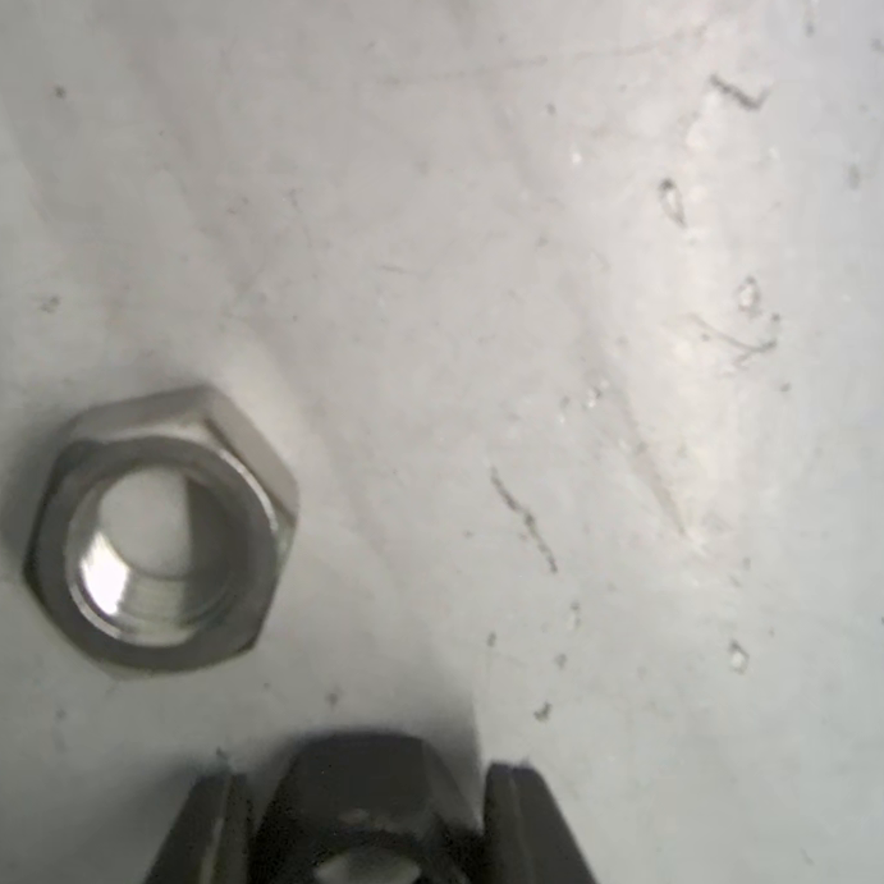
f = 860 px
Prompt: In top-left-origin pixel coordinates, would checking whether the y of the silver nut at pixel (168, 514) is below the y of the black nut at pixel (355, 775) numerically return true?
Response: yes

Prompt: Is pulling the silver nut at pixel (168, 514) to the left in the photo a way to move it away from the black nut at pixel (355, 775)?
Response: yes

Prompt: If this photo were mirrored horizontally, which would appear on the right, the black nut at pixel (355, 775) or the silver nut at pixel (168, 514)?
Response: the silver nut

